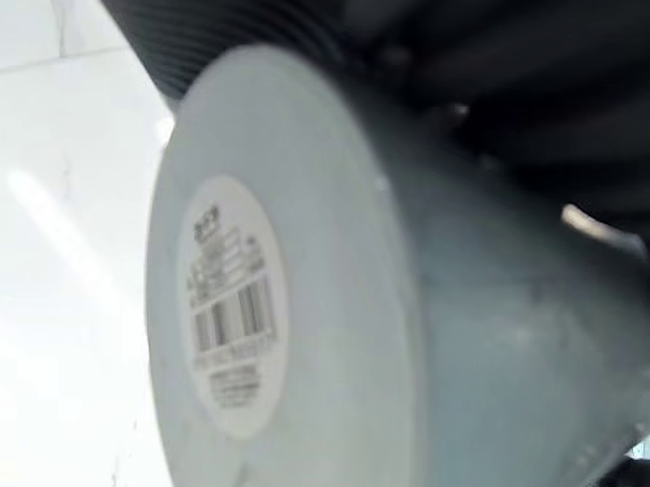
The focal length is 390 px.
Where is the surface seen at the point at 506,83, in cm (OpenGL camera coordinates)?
(2.6, 2.3, -5.6)

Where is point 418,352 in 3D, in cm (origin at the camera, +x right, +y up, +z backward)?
(1.1, -1.3, -4.5)

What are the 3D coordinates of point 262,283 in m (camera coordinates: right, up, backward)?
(-0.010, -0.006, -0.065)

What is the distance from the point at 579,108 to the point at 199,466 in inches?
3.79

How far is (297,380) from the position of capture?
60mm

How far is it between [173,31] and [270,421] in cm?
7.1

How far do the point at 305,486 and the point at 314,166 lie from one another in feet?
0.157

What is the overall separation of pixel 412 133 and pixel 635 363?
61mm

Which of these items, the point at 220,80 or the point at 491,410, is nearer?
the point at 491,410

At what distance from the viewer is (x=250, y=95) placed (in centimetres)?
6.6

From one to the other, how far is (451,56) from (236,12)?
37 millimetres

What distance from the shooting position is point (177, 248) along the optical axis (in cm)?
8.8

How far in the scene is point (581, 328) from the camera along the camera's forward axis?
0.200ft

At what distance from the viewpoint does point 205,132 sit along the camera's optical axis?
0.254ft

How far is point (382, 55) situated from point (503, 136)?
0.022 metres

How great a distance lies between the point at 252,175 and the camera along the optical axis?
0.067 m

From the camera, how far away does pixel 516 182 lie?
0.204 feet

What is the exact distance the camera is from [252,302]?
0.068 m

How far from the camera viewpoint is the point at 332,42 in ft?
0.212
